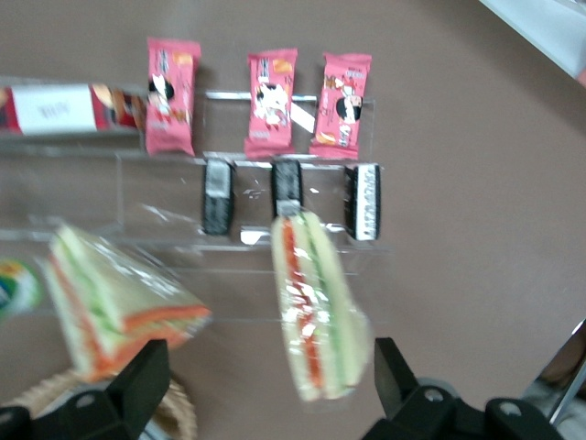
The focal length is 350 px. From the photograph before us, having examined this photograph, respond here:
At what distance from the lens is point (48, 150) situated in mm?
455

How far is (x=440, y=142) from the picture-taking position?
0.48 metres

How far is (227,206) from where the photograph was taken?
335 millimetres

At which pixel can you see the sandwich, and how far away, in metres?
(316, 307), 0.274 metres

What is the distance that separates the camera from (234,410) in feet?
1.70

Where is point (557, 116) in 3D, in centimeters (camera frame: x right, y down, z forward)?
(35.6, -14.2, 47.8)

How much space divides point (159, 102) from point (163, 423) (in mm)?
405

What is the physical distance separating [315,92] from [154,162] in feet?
0.76

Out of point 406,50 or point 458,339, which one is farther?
point 458,339

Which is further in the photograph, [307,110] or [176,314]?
[307,110]

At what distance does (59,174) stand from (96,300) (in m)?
0.29

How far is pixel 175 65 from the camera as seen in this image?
0.39 metres

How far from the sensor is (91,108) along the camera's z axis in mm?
346

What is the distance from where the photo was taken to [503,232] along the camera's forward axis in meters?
0.50

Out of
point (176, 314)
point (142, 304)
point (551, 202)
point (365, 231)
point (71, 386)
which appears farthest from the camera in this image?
point (551, 202)

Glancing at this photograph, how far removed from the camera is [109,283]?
26.2 cm

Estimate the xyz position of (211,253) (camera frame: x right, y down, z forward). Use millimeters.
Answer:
(-117, 45, 484)

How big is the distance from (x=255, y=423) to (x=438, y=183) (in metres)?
0.44
